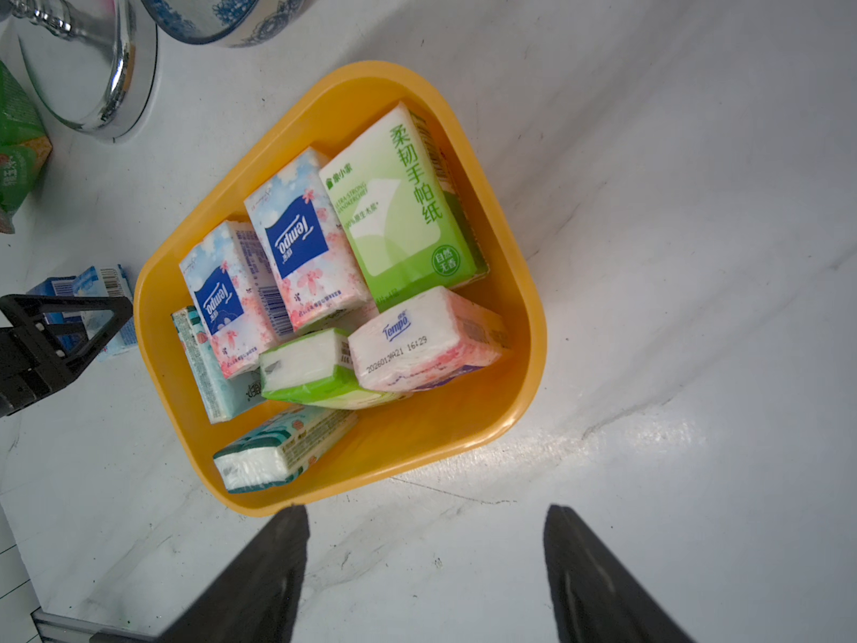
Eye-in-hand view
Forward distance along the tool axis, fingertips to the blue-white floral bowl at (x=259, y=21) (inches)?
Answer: 6.5 inches.
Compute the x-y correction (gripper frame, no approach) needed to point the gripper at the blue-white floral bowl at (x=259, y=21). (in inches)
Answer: Left 3.4 inches; up 5.3 inches.
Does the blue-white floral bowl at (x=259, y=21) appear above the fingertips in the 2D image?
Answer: Yes.
